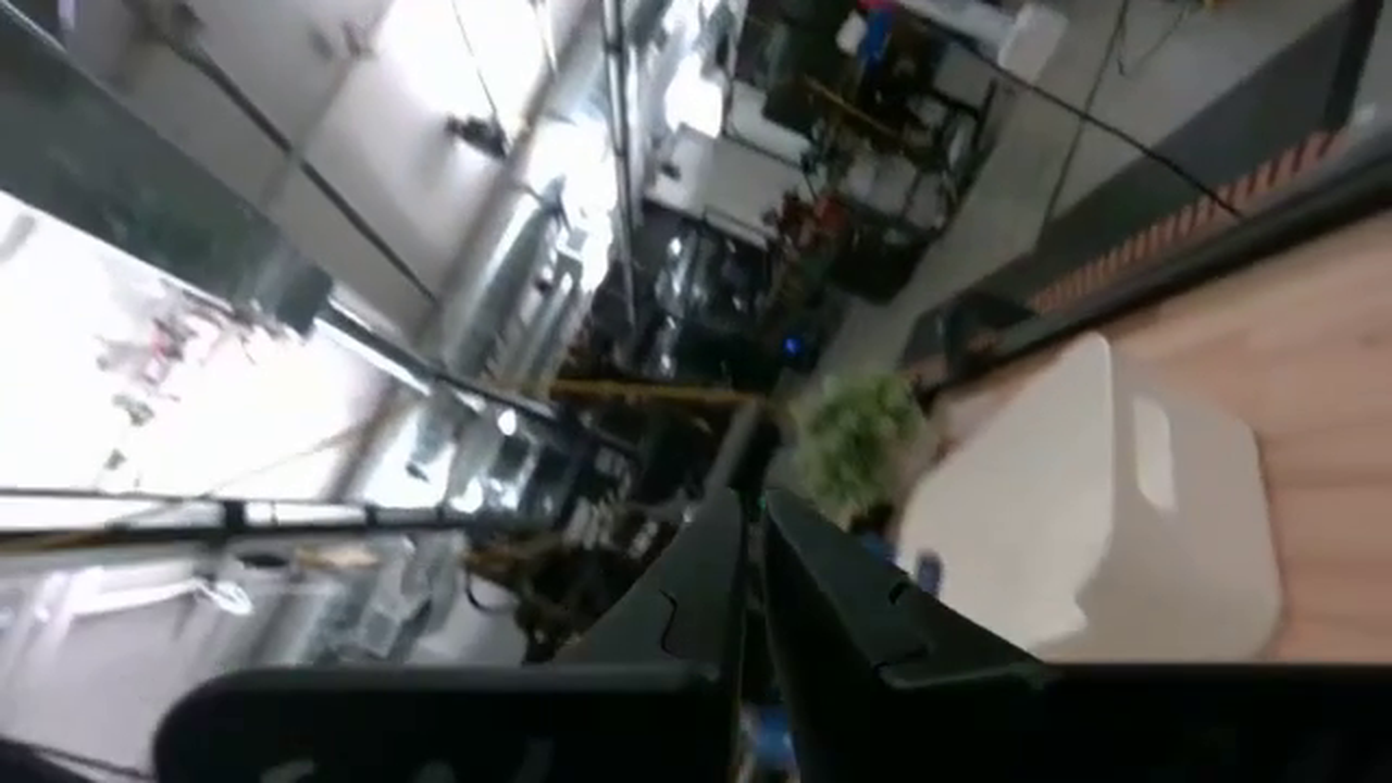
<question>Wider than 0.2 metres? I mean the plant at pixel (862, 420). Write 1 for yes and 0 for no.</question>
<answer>0</answer>
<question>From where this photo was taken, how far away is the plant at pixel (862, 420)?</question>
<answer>65.0 centimetres</answer>
